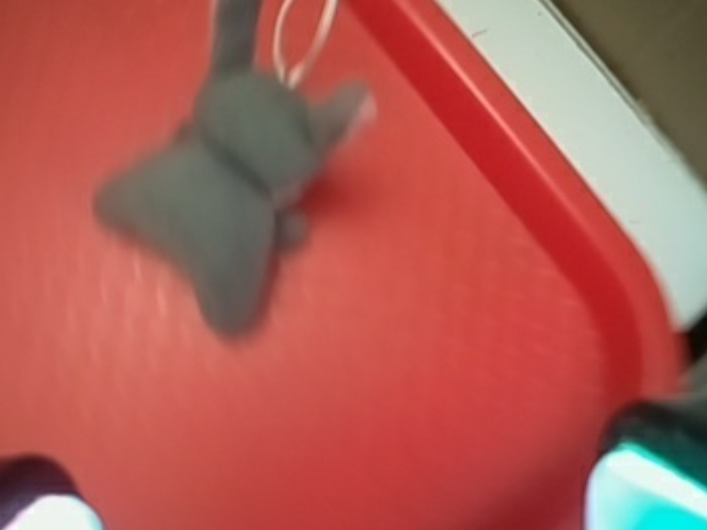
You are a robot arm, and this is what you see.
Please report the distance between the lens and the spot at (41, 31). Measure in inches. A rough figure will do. 8 in.
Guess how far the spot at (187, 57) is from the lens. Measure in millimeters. 217 mm.
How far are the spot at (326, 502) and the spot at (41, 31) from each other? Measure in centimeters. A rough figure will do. 18 cm.
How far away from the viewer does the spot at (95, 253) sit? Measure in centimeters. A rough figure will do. 20 cm.
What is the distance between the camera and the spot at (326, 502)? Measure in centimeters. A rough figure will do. 20 cm.
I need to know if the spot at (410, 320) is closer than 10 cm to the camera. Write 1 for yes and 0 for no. 0
